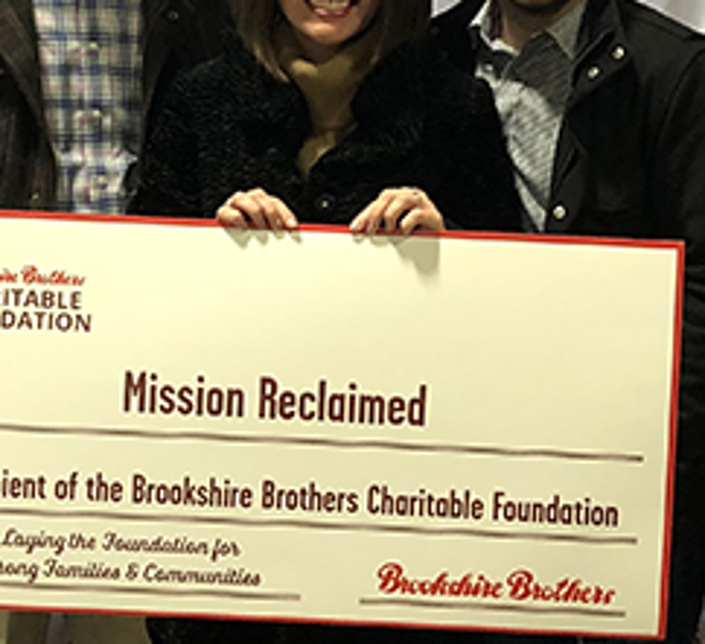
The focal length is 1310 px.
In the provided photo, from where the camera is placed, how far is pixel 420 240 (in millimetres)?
1419

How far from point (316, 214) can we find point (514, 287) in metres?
0.24

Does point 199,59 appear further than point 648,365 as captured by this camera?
Yes

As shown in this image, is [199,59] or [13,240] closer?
[13,240]

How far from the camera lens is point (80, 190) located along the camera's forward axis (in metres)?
1.68

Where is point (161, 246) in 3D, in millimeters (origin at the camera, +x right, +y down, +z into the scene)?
(-210, -83, 1435)

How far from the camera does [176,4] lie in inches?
67.4

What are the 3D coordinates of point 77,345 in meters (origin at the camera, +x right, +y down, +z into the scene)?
(-0.31, 0.03, 1.44)

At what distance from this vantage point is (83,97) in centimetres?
168

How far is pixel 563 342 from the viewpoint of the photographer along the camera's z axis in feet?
4.70

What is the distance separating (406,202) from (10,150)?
0.56 metres

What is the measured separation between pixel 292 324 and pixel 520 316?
247mm

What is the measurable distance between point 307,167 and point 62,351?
13.7 inches

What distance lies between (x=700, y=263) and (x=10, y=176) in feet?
2.82

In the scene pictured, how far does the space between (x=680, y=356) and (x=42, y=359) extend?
70cm

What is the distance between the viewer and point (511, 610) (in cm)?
148

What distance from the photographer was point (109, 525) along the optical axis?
146 centimetres

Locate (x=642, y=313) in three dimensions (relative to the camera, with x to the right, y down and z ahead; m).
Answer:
(0.31, -0.01, 1.43)

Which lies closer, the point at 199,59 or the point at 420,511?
the point at 420,511

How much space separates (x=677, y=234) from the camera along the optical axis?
1.59 metres

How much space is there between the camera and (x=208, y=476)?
1.46 m
